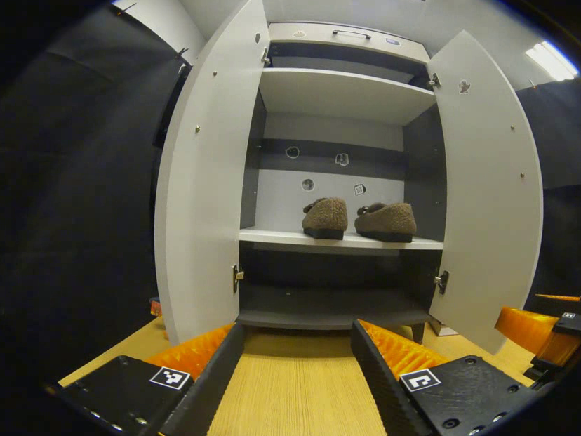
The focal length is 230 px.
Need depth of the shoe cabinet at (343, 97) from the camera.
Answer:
about 56.7 centimeters
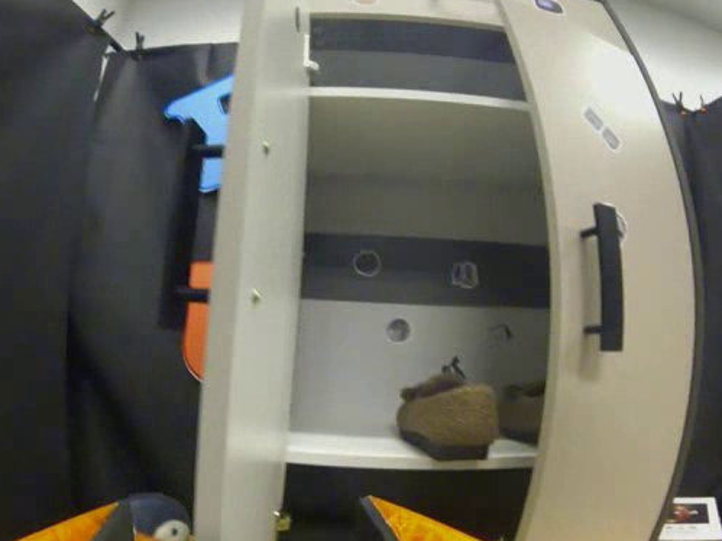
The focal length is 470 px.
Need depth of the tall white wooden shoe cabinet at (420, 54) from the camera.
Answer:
about 69.9 centimeters
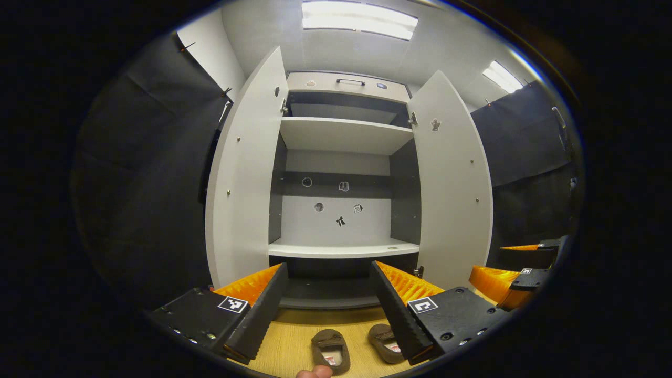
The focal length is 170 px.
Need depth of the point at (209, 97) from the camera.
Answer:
about 73.9 centimeters
